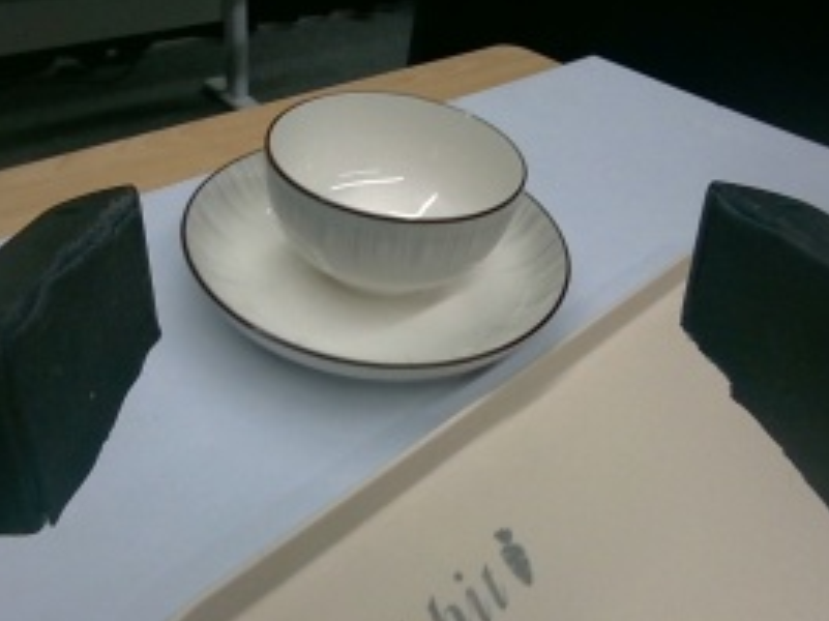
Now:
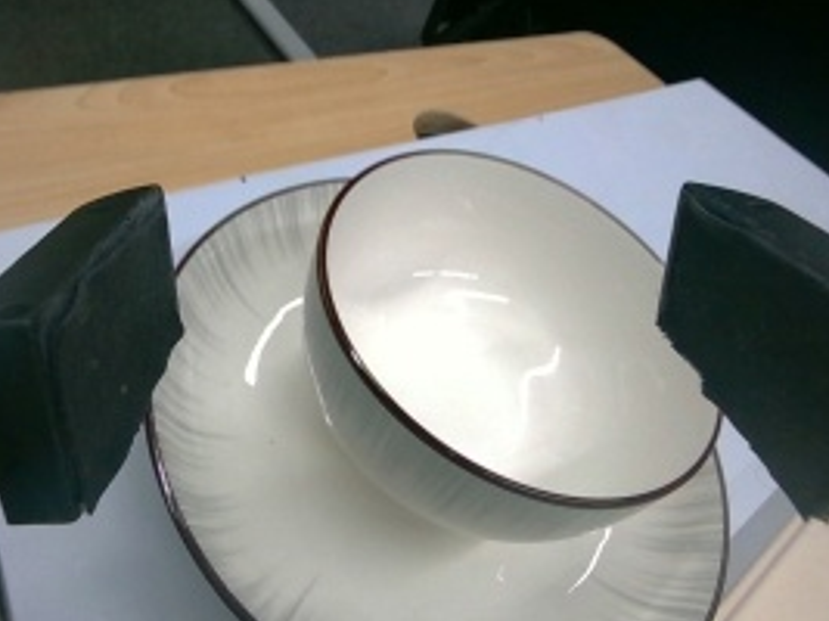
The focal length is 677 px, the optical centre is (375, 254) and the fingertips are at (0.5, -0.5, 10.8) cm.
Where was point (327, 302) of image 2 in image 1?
[282, 174]
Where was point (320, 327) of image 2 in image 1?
[280, 188]
